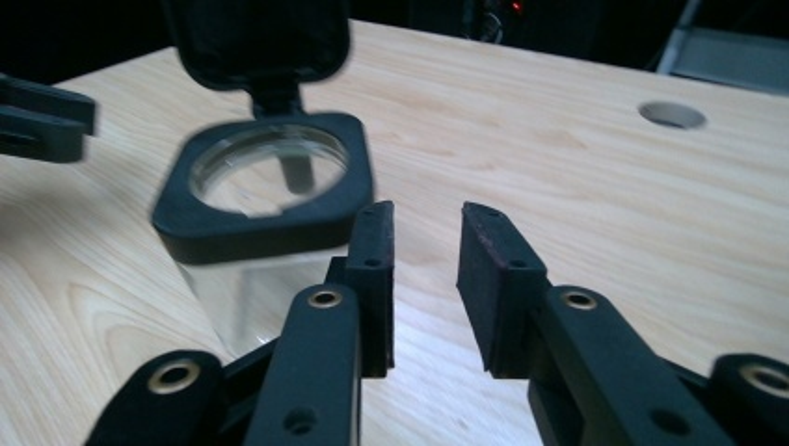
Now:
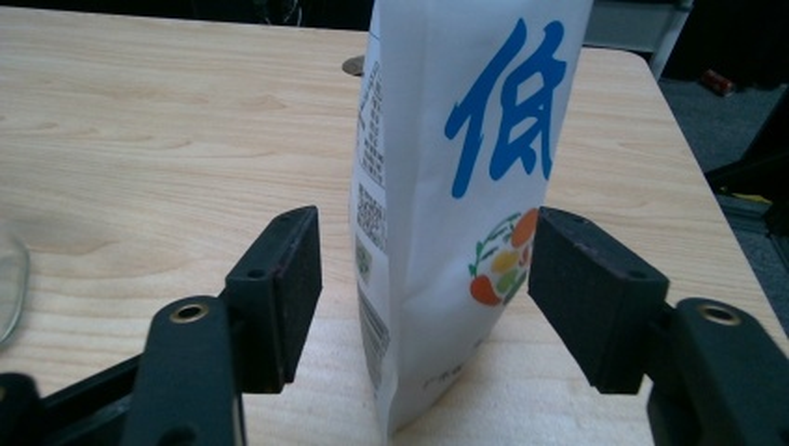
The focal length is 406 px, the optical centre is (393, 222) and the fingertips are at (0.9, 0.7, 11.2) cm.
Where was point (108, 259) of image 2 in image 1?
[440, 277]
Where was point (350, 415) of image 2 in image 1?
out of view
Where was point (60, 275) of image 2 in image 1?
[400, 283]
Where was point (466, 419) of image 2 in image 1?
out of view
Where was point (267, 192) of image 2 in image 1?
[595, 244]
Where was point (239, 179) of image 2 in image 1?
[557, 220]
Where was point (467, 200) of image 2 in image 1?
out of view
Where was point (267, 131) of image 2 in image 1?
[571, 170]
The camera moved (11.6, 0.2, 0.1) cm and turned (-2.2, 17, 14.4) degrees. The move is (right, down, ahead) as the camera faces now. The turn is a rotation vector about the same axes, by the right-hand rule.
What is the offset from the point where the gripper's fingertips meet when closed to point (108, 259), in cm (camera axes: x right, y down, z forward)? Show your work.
In image 1: (440, 277)
Lens distortion: small
Corrected for the turn = (440, 277) rotated by (2.2, -17, -14.4) degrees = (330, 263)
Disparity in x = 330 - 108 = 222 px
Pixels from centre = 330 - 393 = -63 px
Depth = (focal length * move right - pixels from centre * move ahead) / disparity = (406 * 11.6 - (-63) * 0.1) / 222 = (4709.6 - (-6.3)) / 222 = 4715.9 / 222 = 21.2 cm
Right of the camera: about -15.0 cm
Down from the camera: about 1.9 cm
From the fingertips = (right, down, depth) - fingertips = (-15.0, 1.9, 21.2) - (0.9, 0.7, 11.2) = (-15.9, 1.2, 10.0) cm
Between the fingers? no
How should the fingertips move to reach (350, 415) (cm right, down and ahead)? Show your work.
In image 1: out of view, so can't triangulate
Depth: about 15.0 cm
Right of the camera = (x - centre x) * depth / focal length = (350 - 393) * 15.0 / 406 = -1.6 cm
Down from the camera = (y - centre y) * depth / focal length = (415 - 222) * 15.0 / 406 = 7.1 cm
From the fingertips = (right, down, depth) - fingertips = (-1.6, 7.1, 15.0) - (0.9, 0.7, 11.2) = (-2.5, 6.4, 3.8) cm
Between the fingers? no
